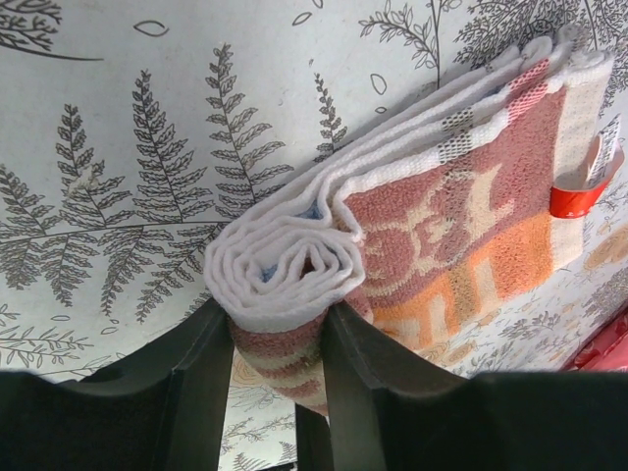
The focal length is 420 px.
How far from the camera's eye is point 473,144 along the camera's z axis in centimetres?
13.9

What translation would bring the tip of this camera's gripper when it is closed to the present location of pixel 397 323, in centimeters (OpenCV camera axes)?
(4.9, 1.7, 3.8)

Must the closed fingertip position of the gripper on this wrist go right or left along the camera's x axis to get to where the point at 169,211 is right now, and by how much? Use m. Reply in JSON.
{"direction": "left", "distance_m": 0.028}

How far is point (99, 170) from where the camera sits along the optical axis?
0.101 metres

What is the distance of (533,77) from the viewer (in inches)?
5.55

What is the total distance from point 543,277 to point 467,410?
0.202 m

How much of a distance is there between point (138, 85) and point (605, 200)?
291mm

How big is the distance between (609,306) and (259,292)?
493 mm

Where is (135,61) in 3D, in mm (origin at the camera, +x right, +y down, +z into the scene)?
(-39, -38, 90)

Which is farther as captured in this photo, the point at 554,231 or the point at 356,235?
the point at 554,231

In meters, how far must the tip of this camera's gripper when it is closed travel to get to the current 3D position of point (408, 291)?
0.058

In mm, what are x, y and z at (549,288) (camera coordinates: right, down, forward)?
(182, 41, 338)

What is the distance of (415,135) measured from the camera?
13.5cm

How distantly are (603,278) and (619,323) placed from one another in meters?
0.179

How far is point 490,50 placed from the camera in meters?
0.144

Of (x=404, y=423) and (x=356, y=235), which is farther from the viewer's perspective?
(x=356, y=235)

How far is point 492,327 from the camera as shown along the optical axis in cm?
32.5

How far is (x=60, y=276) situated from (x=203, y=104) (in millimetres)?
63

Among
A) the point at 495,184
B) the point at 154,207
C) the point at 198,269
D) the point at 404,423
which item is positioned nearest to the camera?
the point at 404,423

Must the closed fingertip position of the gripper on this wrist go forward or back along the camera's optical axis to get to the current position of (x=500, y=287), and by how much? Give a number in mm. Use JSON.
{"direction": "forward", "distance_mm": 58}

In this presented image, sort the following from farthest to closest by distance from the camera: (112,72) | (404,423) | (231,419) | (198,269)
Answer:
1. (231,419)
2. (198,269)
3. (112,72)
4. (404,423)

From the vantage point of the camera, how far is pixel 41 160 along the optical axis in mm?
93

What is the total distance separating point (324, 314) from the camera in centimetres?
12.7

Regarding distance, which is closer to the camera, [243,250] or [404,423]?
[404,423]

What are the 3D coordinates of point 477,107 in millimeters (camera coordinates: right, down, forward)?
(52, -41, 138)

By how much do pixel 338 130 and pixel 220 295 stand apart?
0.062 meters

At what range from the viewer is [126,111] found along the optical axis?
3.77 inches
